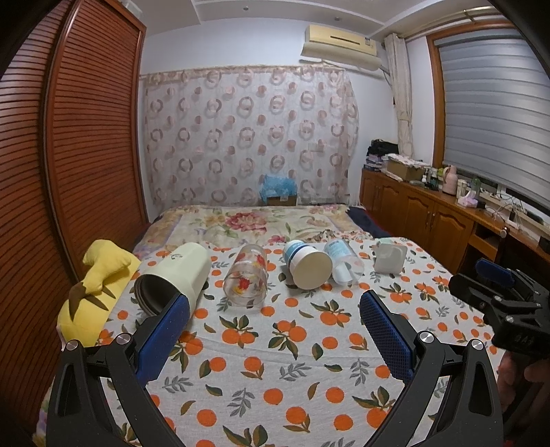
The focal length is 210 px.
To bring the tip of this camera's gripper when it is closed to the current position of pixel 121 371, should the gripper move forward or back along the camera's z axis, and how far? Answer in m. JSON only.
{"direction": "back", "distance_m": 0.085}

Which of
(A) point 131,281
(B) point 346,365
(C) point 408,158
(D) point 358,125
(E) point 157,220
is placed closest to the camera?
(B) point 346,365

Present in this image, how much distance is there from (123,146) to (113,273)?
0.846 meters

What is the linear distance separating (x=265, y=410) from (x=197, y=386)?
0.081m

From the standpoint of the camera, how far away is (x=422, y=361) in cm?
5.0

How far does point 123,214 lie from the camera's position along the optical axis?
957 millimetres

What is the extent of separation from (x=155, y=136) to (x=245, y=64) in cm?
121.0

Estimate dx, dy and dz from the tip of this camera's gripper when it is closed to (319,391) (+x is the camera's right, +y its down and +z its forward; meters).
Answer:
(0.050, 0.140, 0.053)

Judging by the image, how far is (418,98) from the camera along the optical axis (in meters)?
1.484

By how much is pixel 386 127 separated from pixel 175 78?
2.444 m

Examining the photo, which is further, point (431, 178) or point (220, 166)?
point (220, 166)

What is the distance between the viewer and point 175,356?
0.216 metres

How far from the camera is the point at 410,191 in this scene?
4.900 feet

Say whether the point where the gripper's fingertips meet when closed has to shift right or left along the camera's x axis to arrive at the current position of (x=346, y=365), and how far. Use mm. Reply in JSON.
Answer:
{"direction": "right", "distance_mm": 88}

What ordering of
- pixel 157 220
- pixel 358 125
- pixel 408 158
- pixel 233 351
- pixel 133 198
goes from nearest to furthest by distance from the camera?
pixel 233 351
pixel 133 198
pixel 157 220
pixel 408 158
pixel 358 125

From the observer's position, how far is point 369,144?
2135 mm

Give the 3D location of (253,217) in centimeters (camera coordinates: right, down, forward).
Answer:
(-13.7, -11.0, 139.7)

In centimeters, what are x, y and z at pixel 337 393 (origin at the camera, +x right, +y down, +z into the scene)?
(6.9, 17.8, 17.8)

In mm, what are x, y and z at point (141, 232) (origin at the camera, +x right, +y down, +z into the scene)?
(-811, -11, 1103)

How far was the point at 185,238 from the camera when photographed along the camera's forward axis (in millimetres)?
1046

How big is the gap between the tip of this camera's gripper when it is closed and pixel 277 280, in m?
0.247

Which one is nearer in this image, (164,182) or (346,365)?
(346,365)

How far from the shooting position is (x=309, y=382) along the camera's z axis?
196 mm

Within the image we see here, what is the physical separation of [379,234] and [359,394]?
114.6cm

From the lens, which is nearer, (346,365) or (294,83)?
(346,365)

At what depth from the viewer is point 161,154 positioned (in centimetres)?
190.3

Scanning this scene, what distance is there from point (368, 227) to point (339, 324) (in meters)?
1.120
